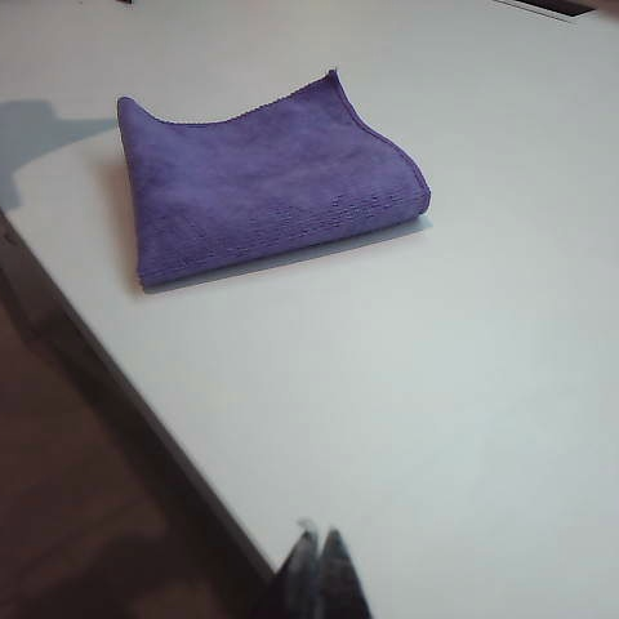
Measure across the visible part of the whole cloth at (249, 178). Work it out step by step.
Real span: about 14.6 cm
Opposite edges: (132, 194), (410, 158)
Span in pixels = sqrt((410 - 132)^2 + (194 - 158)^2) = 280 px
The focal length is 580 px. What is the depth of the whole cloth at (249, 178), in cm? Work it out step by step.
Distance from the camera = focal length * real span / span in pixels = 580 * 14.6 / 280 = 30.2 cm
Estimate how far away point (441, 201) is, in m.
0.34
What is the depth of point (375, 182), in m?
0.31
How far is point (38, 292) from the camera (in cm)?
29.7
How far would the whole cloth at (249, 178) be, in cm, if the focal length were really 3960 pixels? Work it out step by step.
Distance from the camera = focal length * real span / span in pixels = 3960 * 14.6 / 280 = 206.5 cm
